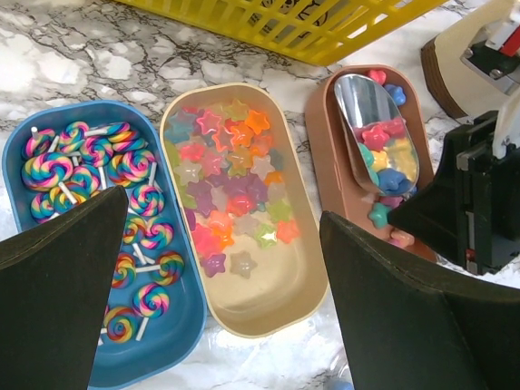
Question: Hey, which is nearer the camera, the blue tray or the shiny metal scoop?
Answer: Should be the blue tray.

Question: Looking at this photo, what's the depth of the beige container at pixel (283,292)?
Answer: That's 301 millimeters.

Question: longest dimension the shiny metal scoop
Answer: I make the shiny metal scoop about 112 millimeters.

